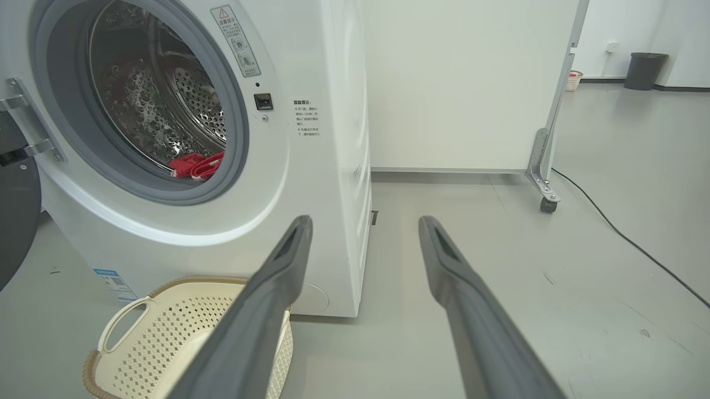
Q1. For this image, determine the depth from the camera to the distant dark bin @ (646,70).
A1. That's 200.2 cm.

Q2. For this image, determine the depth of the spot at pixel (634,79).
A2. That's 208.5 cm.

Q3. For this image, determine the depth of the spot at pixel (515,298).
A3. That's 59.5 cm.

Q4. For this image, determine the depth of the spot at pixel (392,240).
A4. That's 78.0 cm.

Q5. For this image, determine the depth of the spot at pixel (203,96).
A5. That's 69.2 cm.

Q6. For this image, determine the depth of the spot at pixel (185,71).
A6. That's 65.8 cm.

